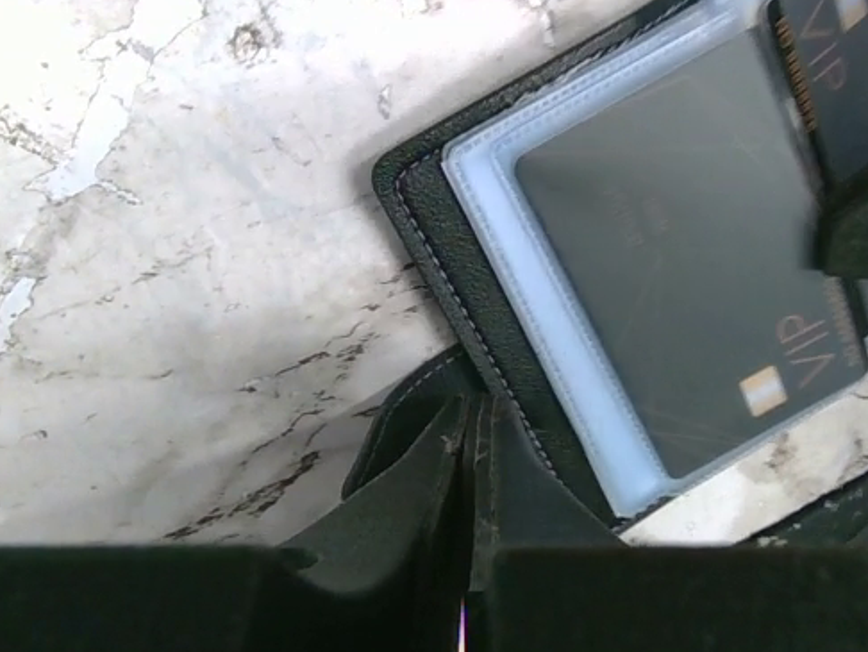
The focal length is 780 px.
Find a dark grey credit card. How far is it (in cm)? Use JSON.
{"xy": [668, 193], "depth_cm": 15.4}
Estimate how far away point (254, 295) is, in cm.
13.8
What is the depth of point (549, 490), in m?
0.095
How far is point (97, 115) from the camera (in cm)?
12.1
